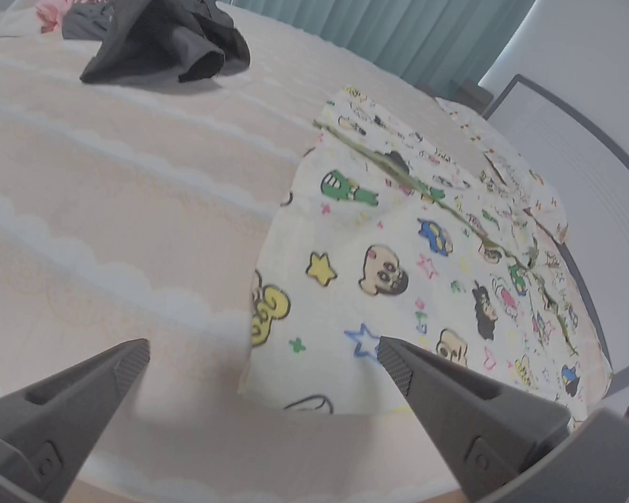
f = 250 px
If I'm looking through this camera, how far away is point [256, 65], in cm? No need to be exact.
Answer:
It's roughly 31 centimeters from the lens.
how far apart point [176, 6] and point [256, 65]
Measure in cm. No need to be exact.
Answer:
Estimated: 18 centimeters.
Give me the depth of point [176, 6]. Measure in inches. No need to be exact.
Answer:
Roughly 6 inches from the viewpoint.
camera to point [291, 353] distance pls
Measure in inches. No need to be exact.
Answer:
Somewhere near 4 inches.
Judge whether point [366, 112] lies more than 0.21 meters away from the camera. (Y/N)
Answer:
Y
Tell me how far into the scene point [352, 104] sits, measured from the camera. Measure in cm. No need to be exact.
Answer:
It's roughly 35 centimeters from the lens.
